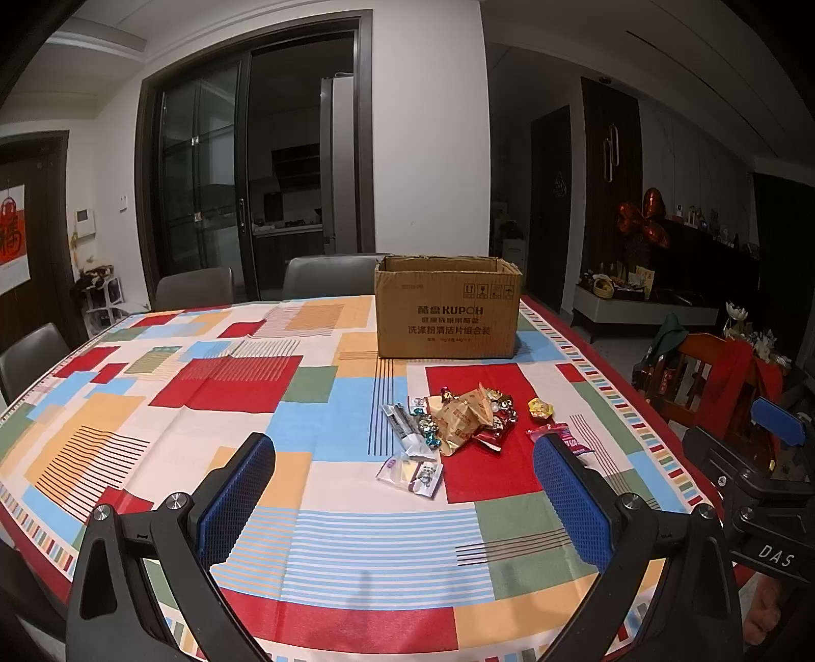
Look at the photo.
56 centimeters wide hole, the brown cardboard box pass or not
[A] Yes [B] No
A
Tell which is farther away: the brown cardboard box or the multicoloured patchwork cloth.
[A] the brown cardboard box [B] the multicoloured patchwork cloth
A
